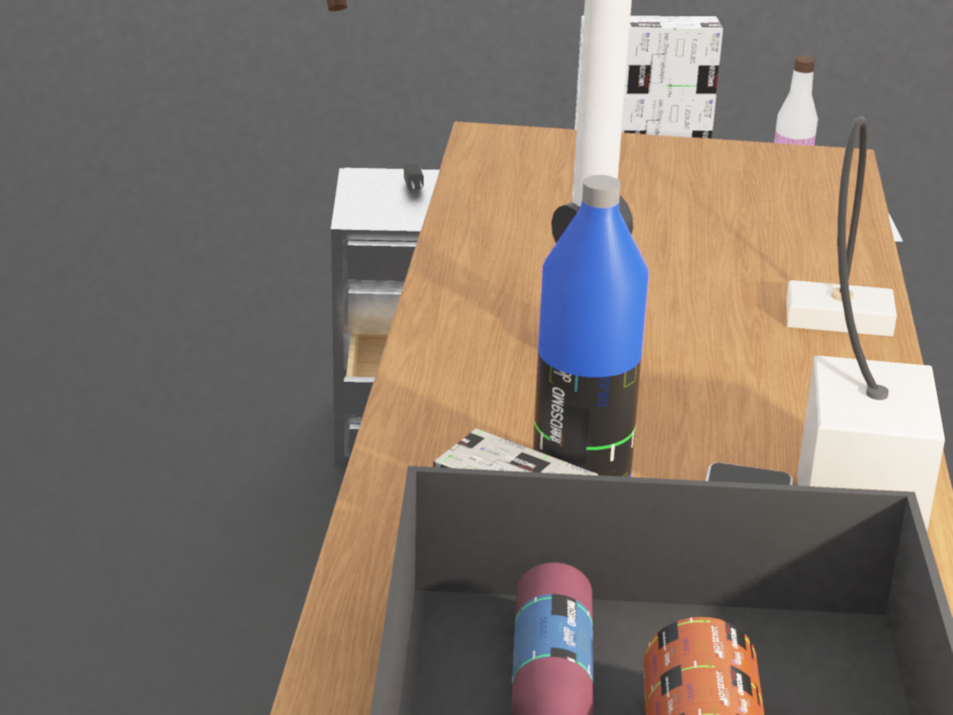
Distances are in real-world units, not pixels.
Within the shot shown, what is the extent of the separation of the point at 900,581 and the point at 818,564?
6.6 centimetres

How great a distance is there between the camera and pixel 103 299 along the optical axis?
10.693 feet

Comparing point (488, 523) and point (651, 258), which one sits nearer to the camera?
point (488, 523)

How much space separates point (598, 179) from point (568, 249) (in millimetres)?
61

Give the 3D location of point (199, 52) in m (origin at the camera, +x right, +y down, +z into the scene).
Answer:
(-0.697, -0.769, 4.413)

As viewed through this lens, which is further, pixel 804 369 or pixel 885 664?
pixel 804 369

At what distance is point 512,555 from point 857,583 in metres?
0.279

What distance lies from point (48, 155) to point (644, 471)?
2.532m

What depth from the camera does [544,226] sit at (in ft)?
6.741

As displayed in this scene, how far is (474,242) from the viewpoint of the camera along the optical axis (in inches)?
79.24

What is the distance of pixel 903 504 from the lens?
1.376m

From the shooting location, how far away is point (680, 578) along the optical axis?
1422 millimetres

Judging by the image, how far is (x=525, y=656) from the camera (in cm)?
129.2

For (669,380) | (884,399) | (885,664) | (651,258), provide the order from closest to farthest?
(885,664), (884,399), (669,380), (651,258)

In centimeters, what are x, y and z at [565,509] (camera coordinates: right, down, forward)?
(7.1, 12.1, 139.4)

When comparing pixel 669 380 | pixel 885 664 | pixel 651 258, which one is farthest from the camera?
pixel 651 258

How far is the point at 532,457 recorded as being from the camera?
1.492 metres

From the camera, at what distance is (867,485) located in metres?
1.463

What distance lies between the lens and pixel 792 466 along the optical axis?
1.624 m

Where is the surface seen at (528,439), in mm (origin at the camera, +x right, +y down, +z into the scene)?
(49, 77, 1651)

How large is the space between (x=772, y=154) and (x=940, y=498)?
0.782 meters

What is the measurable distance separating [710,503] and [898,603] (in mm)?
168
